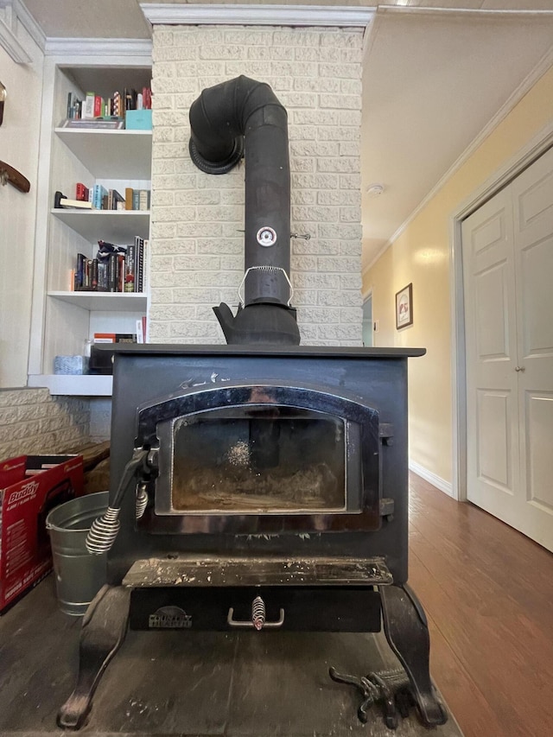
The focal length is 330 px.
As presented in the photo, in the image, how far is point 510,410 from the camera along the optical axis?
2.02m

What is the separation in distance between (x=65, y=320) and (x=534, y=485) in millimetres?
2728

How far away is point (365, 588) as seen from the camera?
0.81 meters

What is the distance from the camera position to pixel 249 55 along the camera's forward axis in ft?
4.64

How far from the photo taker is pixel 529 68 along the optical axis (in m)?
1.72

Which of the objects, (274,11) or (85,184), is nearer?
(274,11)

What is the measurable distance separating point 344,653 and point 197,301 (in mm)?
1302

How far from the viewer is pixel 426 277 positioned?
2.96m

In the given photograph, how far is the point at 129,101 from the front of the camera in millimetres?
1684

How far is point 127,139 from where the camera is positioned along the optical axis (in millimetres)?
1629

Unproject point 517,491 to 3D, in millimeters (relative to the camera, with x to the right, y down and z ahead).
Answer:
(1419, 723, 1941)

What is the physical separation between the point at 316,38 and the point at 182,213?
0.95m

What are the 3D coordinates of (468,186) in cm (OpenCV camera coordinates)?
(136, -129, 234)

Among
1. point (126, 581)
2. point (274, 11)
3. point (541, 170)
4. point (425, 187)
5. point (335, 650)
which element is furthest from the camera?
point (425, 187)

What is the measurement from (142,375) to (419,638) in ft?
2.90

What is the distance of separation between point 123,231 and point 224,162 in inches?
31.0

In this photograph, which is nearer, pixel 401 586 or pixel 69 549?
pixel 401 586

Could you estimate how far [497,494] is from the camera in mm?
2098

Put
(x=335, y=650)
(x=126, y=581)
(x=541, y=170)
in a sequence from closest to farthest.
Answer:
(x=126, y=581) → (x=335, y=650) → (x=541, y=170)

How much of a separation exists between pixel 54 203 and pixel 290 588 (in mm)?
1980

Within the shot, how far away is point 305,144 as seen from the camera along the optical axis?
4.61 ft

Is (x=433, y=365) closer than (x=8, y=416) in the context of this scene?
No

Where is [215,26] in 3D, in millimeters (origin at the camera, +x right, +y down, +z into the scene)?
(-263, -1476, 1421)
